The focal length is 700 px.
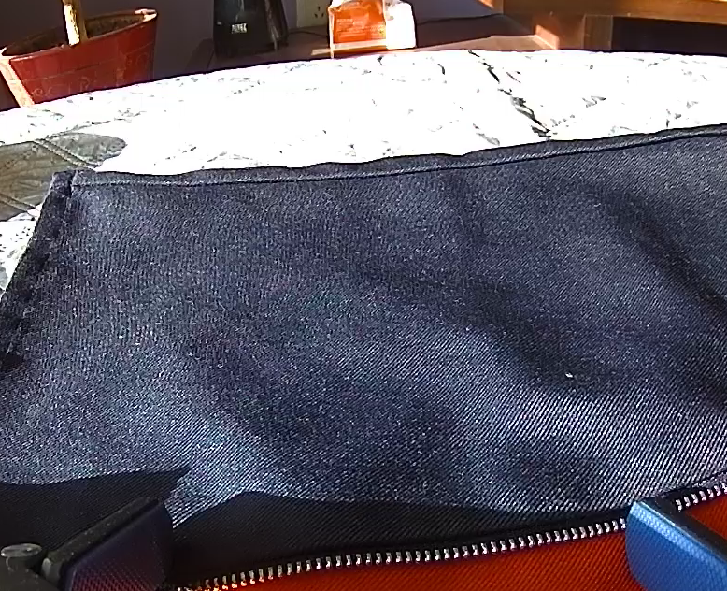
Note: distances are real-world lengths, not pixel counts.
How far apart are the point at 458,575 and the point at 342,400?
64 millimetres

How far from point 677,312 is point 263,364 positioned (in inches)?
5.16

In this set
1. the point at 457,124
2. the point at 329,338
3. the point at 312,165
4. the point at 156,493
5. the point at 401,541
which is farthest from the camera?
the point at 457,124

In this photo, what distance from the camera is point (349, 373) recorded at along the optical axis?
0.196 m

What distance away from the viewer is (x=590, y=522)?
0.460ft

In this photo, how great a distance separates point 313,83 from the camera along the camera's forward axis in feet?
1.454

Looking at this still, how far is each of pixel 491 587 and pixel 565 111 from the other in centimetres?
32.2

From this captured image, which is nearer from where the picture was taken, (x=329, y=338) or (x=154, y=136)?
(x=329, y=338)

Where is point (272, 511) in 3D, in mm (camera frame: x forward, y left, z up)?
(153, 21, -49)

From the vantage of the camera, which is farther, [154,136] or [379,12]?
[379,12]

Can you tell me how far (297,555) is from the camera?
14.0 cm

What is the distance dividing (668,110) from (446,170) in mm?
188

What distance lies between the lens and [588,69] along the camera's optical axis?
0.451 meters

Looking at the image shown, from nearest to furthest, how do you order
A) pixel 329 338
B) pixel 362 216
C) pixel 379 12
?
pixel 329 338 → pixel 362 216 → pixel 379 12

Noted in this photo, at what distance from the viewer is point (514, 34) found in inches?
44.17

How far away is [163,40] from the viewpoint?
1191mm

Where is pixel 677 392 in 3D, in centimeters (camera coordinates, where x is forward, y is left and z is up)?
(17.1, -8.4, -2.5)

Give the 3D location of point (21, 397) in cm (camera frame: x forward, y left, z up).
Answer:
(19.4, 10.5, -3.0)

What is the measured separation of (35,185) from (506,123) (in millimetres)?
259

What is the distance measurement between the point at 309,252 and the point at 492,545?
0.141 m

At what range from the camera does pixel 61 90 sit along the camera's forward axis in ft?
2.869

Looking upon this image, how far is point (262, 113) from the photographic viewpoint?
403mm

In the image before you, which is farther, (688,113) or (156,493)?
(688,113)
